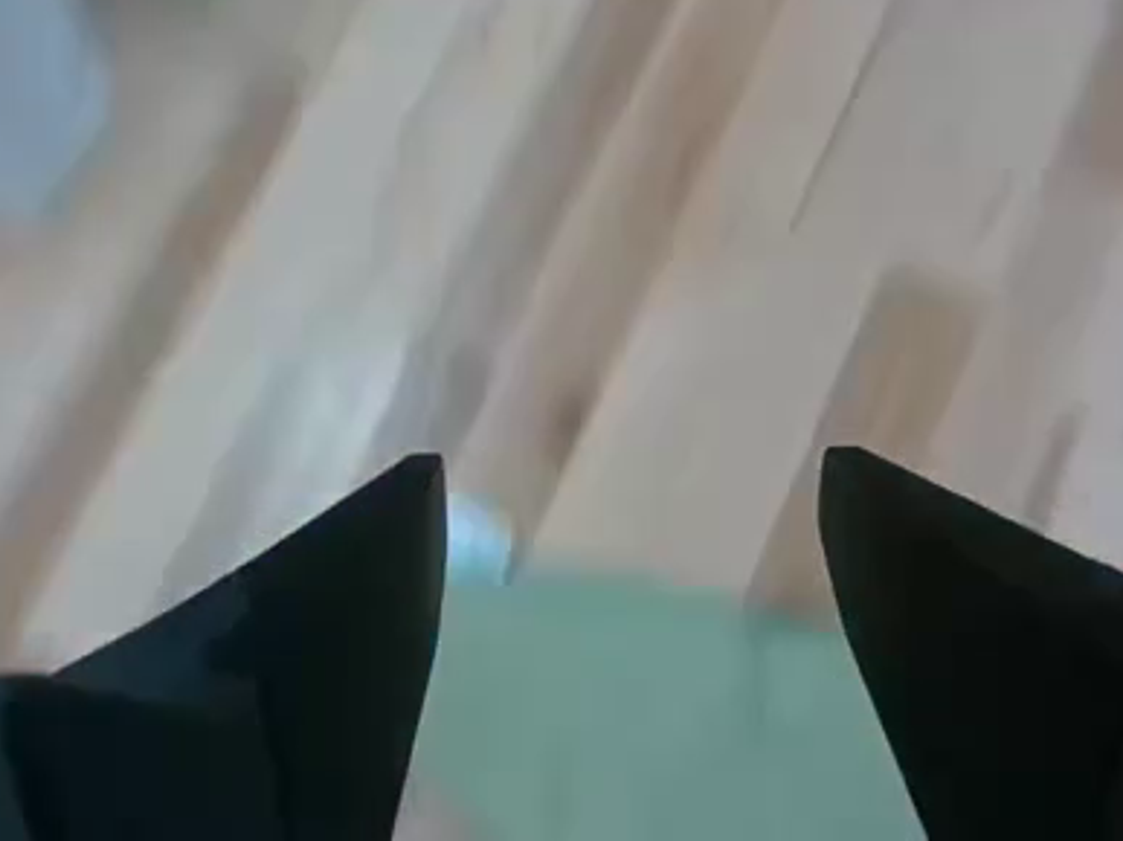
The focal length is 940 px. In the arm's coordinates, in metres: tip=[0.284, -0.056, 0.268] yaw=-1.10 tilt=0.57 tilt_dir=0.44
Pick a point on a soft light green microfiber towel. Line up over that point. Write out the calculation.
Soft light green microfiber towel: pixel (645, 714)
Going straight down, the gripper lands at: (557, 524)
Offset right in the image: about 0.034 m
Offset up in the image: about -0.074 m
Image right, in the arm's axes = (cos(yaw), sin(yaw)) = (cos(-1.10), sin(-1.10)) = (0.454, -0.891)
Image up, in the arm's axes = (-sin(yaw), cos(yaw)) = (0.891, 0.454)
Move = offset right * image right + offset up * image up = 0.034 * (0.454, -0.891) + (-0.074) * (0.891, 0.454) = (-0.050, -0.064) m
Goal = tip + move = (0.284, -0.056) + (-0.050, -0.064) = (0.234, -0.120) m
Distance to move = sqrt((-0.050)^2 + (-0.064)^2) = 0.081 m
Already lined up (within 0.02 m)? 0.081 >= 0.02, so no
